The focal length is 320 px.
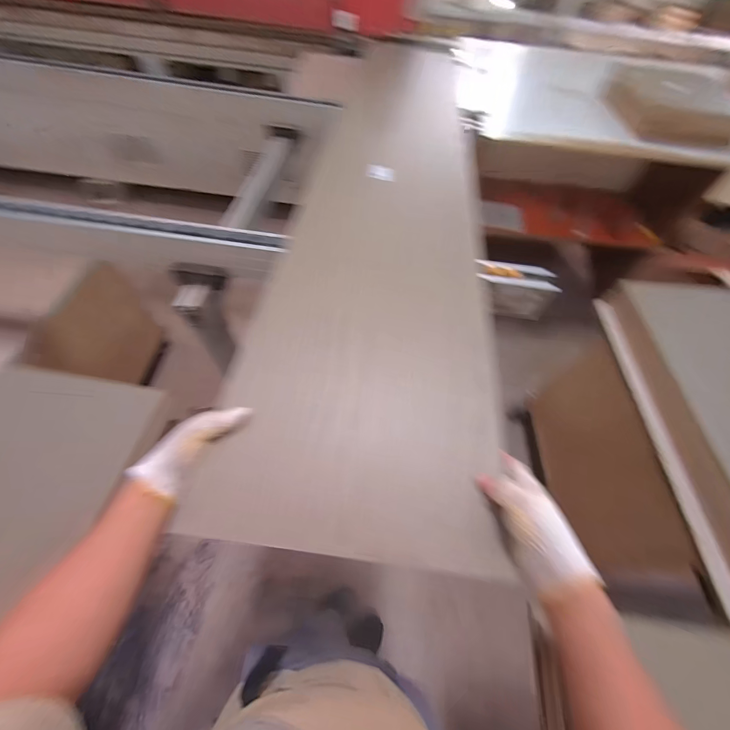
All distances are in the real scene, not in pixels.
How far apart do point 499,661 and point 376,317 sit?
112.7 cm

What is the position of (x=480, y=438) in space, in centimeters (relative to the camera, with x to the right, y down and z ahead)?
(16.1, 10.2, 44.4)

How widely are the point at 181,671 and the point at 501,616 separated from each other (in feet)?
3.231

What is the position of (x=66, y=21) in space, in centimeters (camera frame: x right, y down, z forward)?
(-122.7, -141.3, 131.5)

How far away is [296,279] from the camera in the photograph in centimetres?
58.2

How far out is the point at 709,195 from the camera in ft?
4.922

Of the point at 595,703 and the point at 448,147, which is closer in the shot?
the point at 595,703

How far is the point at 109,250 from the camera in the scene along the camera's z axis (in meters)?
1.276

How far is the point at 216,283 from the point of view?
749 millimetres

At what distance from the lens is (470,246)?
26.07 inches

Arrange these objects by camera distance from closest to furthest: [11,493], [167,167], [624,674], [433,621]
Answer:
[624,674]
[433,621]
[11,493]
[167,167]

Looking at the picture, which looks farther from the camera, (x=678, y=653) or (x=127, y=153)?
(x=127, y=153)

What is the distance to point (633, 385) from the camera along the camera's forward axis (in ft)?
2.838

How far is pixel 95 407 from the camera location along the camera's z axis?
51.62 inches

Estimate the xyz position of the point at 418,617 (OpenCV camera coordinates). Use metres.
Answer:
(0.175, 0.829, 1.051)

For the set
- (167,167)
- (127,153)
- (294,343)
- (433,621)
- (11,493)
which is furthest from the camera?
(167,167)

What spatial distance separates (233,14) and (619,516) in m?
2.435

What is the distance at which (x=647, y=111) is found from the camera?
1.284m

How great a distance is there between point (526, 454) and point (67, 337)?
1783 millimetres

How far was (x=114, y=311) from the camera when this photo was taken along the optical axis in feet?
4.161

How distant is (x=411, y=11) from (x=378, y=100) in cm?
58.2

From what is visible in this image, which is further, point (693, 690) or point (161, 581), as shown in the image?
point (161, 581)

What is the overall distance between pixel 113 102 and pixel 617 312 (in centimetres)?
225.0
